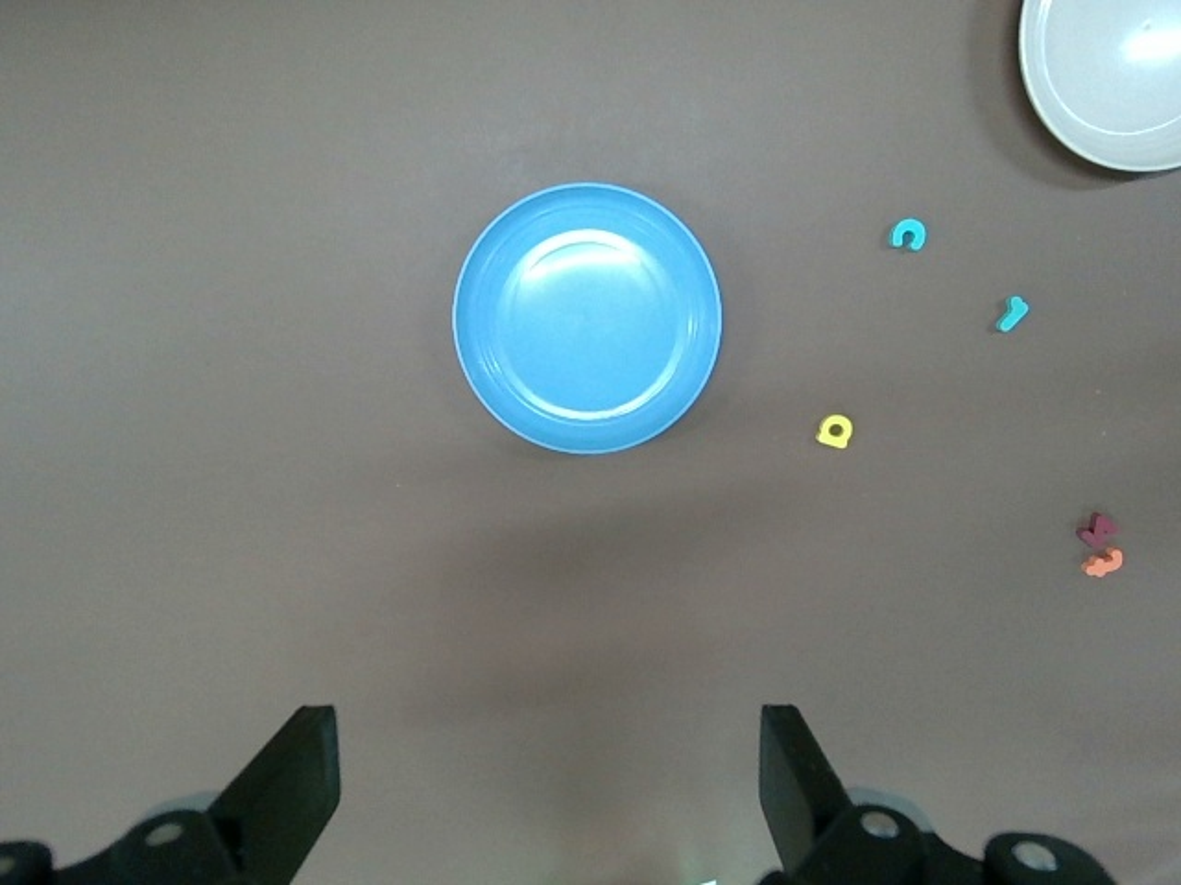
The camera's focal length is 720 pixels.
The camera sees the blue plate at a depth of 54.0 cm.
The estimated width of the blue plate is 19.7 cm.
